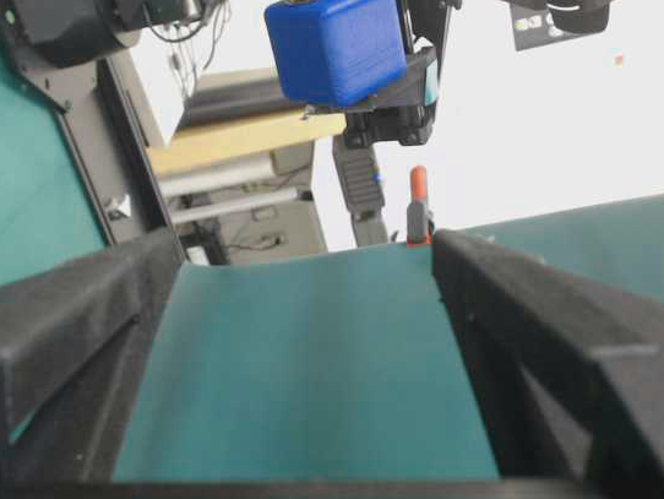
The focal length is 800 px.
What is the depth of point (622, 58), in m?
2.111
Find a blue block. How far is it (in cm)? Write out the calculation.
Location: (337, 45)
Opposite edges: (275, 62), (399, 32)
Span in the image = sqrt((399 - 275)**2 + (62 - 32)**2) = 128 px
Real span ~ 5.1 cm
Depth = focal length * real span / span in the image = 800 * 5.1 / 128 = 31.9 cm
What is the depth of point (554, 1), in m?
0.403
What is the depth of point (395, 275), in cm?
86.4
